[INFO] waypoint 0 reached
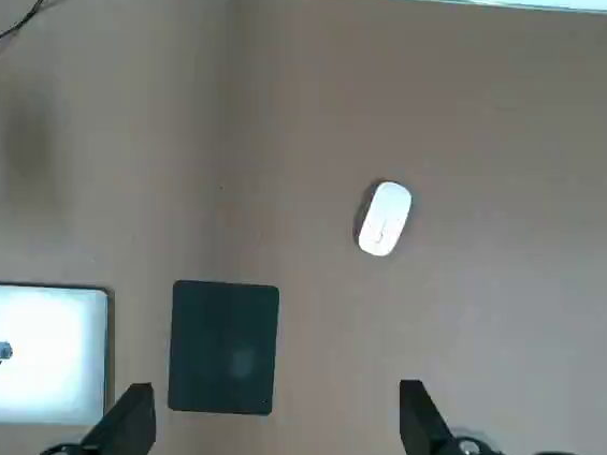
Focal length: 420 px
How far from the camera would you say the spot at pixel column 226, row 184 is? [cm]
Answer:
approx. 63.5 centimeters
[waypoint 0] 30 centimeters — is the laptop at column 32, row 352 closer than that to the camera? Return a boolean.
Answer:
false
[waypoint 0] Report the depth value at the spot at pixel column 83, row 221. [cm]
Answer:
approx. 63.1 centimeters
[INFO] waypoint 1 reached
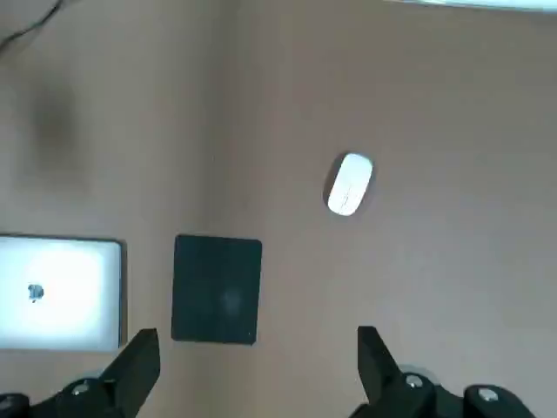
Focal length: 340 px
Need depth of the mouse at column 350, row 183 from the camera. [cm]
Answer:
approx. 60.6 centimeters
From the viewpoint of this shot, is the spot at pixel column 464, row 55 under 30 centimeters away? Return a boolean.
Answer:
false
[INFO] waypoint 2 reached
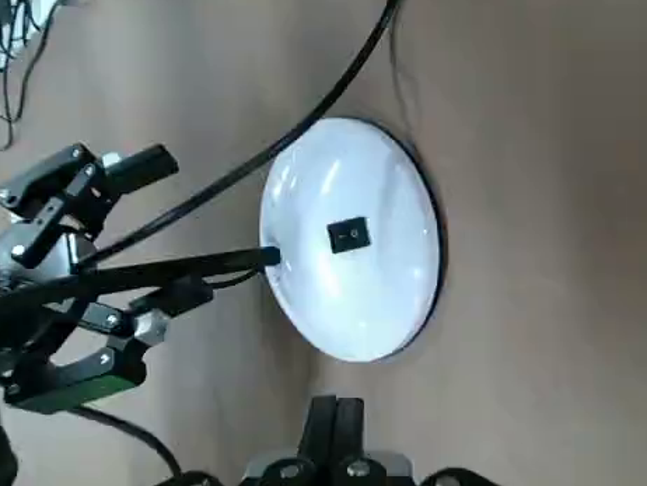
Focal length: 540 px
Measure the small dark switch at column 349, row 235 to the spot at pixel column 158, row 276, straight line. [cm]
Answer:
approx. 10.1 centimeters
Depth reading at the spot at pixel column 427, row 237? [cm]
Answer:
approx. 25.7 centimeters
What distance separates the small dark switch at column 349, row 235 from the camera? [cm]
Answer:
approx. 29.0 centimeters
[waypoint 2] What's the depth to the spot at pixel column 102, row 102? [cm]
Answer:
approx. 56.7 centimeters
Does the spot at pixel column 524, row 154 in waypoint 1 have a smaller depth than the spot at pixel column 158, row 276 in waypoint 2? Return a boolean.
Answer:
false
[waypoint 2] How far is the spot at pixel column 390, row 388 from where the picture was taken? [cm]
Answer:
approx. 30.2 centimeters
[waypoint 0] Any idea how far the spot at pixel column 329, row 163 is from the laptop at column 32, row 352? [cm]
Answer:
approx. 53.8 centimeters
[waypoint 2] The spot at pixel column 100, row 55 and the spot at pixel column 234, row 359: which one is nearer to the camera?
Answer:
the spot at pixel column 234, row 359
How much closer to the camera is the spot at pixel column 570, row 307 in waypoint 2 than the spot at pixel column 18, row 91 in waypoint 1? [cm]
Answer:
38.5 centimeters
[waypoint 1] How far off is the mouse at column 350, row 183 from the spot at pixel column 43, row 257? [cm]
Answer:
approx. 58.2 centimeters
